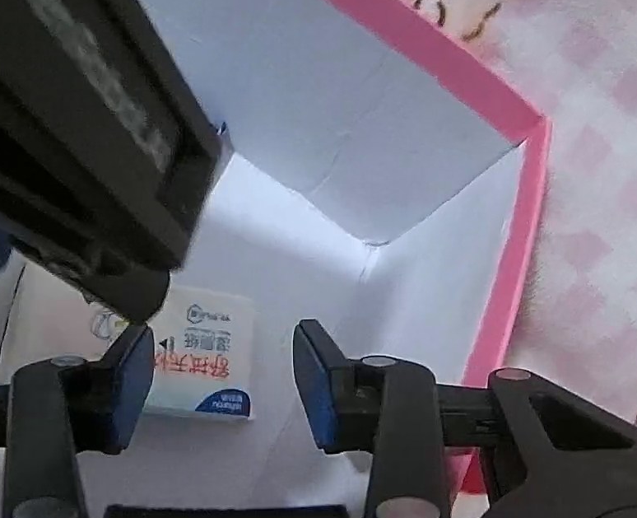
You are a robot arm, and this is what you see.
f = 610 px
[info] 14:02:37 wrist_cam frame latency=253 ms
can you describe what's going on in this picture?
a black gripper is reaching over a box with white insides and a pink rim. a small white packet with red and blue printing lies at the bottom of the box. outside the box there's a pale cloth with a pink checkered pattern.
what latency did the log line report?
253 ms
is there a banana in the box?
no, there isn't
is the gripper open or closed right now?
the gripper is open, with a clear gap between its two fingers.
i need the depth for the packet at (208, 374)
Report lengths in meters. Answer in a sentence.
In camera coordinates, the packet at (208, 374) has a depth of 0.194 m.
